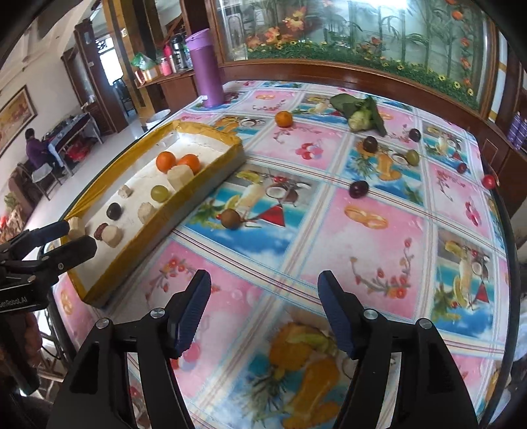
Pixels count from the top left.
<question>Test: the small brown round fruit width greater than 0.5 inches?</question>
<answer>Yes</answer>
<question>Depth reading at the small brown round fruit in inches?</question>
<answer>8.1</answer>
